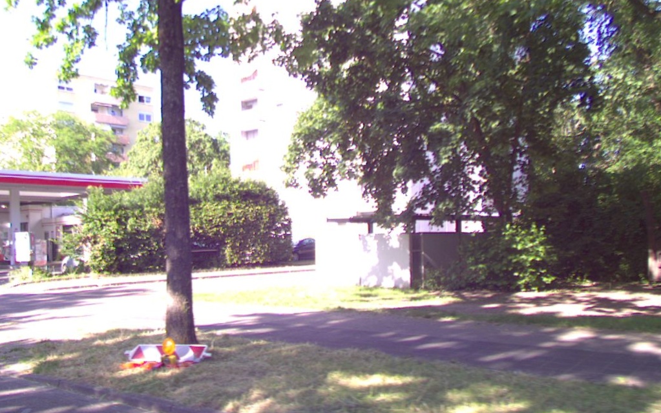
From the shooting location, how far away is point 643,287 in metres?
17.4

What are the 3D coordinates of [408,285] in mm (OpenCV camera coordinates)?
(2132, 2191, 18396)

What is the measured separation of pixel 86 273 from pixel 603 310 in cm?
1823

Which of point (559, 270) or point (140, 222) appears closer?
point (559, 270)

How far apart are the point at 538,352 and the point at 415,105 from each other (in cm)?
776

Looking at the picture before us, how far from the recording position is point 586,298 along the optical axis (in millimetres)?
15444

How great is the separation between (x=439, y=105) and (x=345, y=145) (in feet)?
10.6

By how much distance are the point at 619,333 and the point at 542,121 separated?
7693 millimetres

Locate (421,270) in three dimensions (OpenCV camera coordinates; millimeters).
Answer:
(2561, 1798, 18842)

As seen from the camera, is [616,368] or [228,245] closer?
[616,368]

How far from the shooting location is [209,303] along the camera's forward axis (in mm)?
15189

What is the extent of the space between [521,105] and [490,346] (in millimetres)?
8588

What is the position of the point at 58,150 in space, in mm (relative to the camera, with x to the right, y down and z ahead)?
(-30119, -6050, 68758)

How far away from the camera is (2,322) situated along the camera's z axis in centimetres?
1310

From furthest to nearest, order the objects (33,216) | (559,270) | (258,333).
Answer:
1. (33,216)
2. (559,270)
3. (258,333)

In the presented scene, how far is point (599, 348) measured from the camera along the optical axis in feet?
27.9

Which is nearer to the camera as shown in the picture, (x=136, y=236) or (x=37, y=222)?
(x=136, y=236)

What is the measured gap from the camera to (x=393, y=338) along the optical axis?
9423mm

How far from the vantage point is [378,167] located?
1862cm

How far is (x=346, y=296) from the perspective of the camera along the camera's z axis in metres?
16.6

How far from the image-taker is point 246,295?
16504mm

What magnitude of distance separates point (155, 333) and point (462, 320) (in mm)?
5186

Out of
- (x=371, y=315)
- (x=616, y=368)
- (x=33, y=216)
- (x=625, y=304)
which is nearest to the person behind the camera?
(x=616, y=368)
